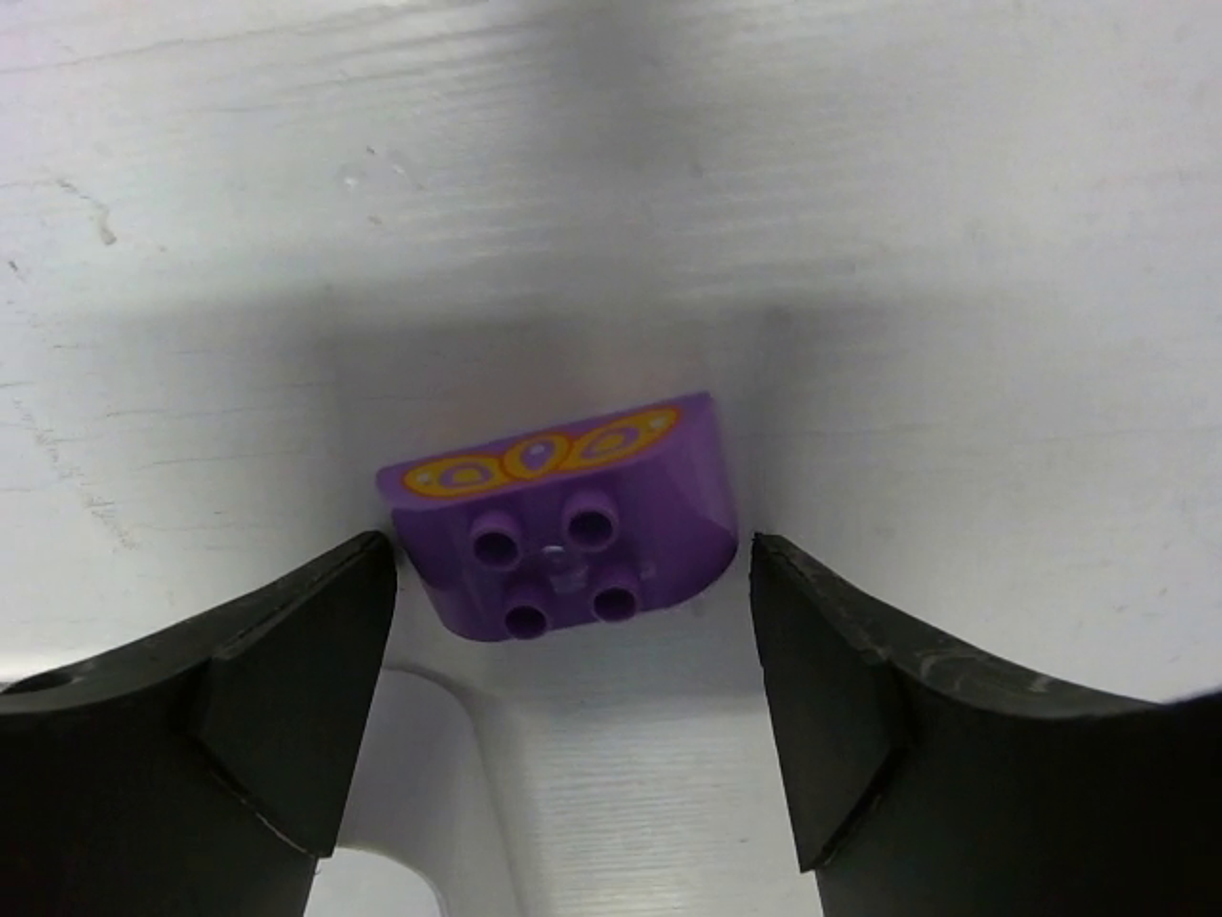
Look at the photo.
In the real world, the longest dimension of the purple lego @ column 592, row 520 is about 2.3 in.
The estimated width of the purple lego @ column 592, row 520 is 1.4 in.
